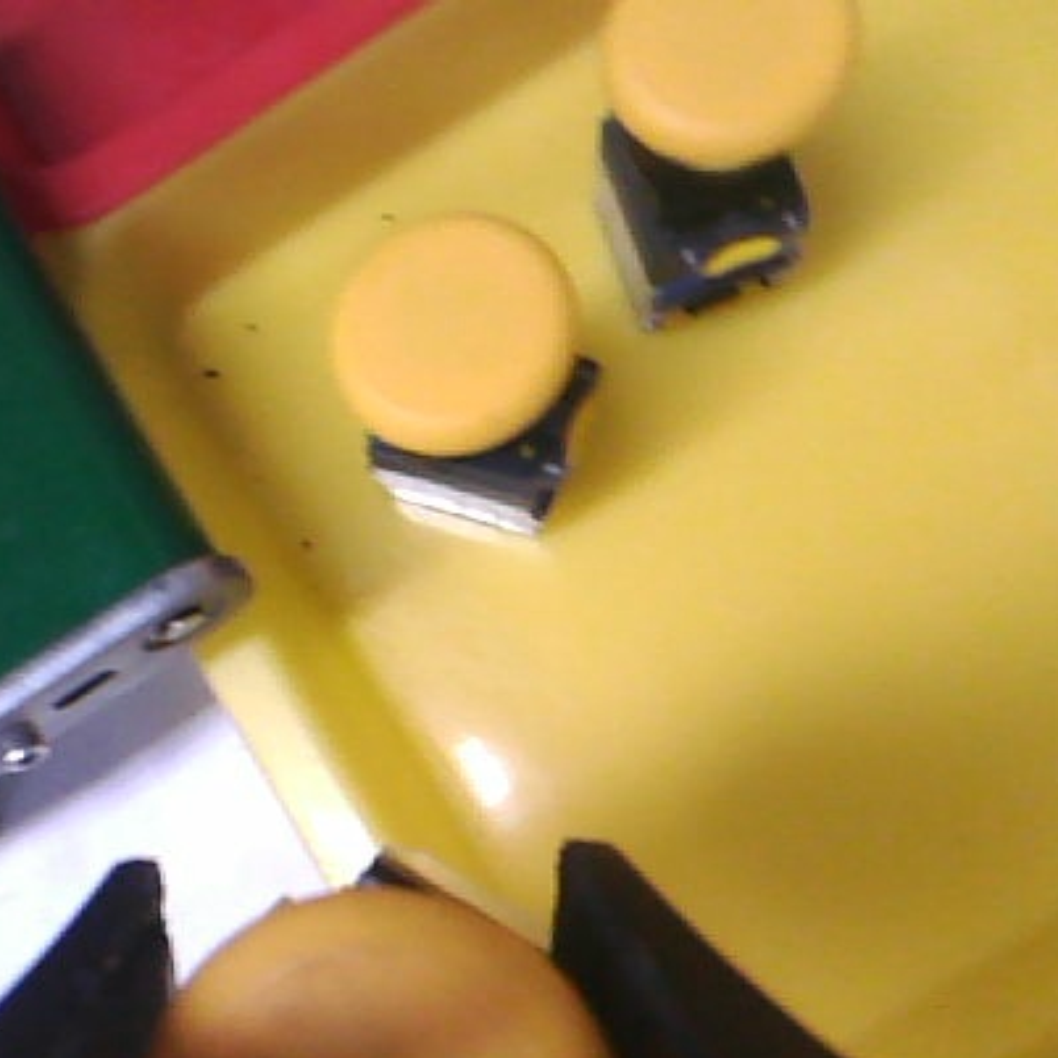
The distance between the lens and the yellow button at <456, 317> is 19 centimetres.
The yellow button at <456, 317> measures 4 centimetres across.
